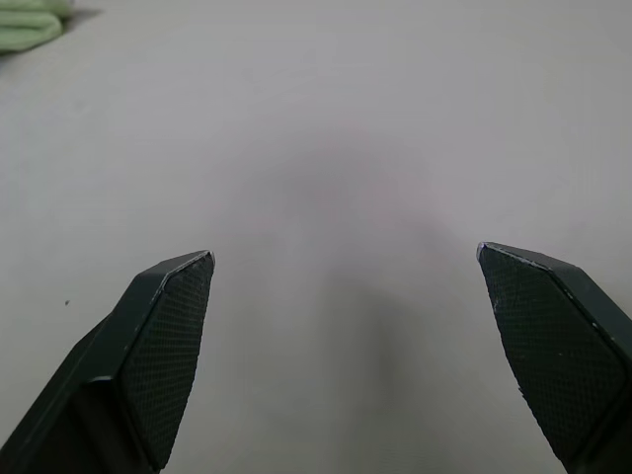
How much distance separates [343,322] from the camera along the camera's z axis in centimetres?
13.6

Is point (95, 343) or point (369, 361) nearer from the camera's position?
point (95, 343)

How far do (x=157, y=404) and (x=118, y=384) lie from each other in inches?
0.50

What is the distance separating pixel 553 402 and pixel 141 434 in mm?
72

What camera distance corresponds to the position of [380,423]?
0.360ft

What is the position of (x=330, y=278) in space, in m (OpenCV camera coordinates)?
(0.007, 0.016, 0.147)

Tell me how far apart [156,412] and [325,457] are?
0.196ft

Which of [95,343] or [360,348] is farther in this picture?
[360,348]

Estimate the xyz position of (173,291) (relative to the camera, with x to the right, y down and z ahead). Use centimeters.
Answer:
(-2.7, 1.1, 7.5)

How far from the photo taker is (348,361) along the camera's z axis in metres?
0.127

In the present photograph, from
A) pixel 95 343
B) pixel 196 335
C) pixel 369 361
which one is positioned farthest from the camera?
pixel 369 361

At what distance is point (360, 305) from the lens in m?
0.139

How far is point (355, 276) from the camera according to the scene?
146 mm

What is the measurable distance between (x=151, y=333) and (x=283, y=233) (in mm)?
101

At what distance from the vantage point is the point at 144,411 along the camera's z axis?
0.063m

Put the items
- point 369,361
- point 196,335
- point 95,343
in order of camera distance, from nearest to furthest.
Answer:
point 95,343, point 196,335, point 369,361

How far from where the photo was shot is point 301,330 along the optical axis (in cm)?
13.7

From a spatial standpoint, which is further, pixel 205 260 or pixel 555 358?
pixel 205 260

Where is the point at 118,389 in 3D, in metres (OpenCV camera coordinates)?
(-0.028, 0.022, 0.056)

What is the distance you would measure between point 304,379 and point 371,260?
0.051 m

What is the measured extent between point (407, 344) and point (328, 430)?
0.118ft

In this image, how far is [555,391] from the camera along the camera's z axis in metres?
0.070

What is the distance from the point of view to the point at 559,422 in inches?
2.72
